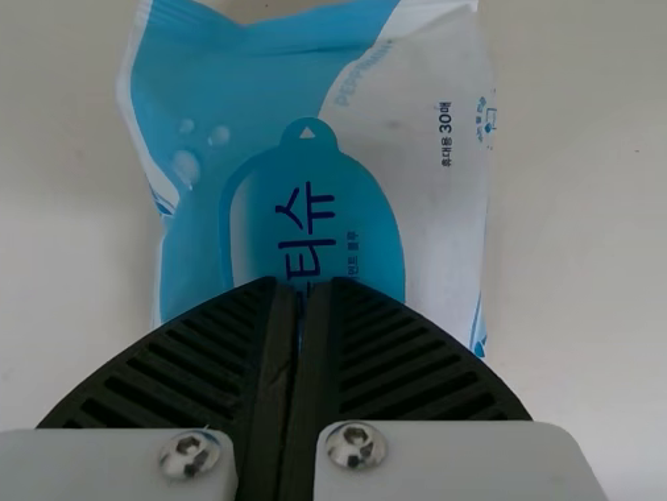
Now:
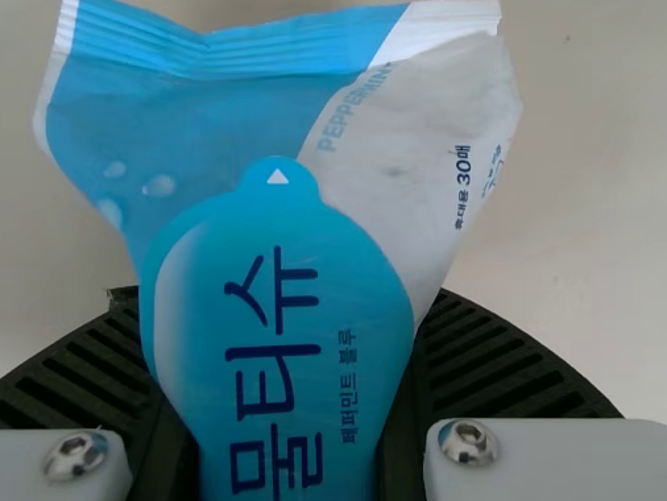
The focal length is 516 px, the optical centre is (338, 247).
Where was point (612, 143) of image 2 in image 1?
out of view
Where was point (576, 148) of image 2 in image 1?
out of view
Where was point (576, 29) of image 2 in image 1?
out of view
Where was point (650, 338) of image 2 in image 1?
out of view
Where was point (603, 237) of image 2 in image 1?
out of view
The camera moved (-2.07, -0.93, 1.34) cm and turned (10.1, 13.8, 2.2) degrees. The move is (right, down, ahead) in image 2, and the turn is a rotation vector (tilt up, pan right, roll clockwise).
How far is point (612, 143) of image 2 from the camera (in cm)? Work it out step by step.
In image 1: out of view, so can't triangulate
Depth ≈ 16.7 cm
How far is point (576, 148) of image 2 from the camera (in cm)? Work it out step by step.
In image 1: out of view, so can't triangulate
Depth ≈ 16.3 cm
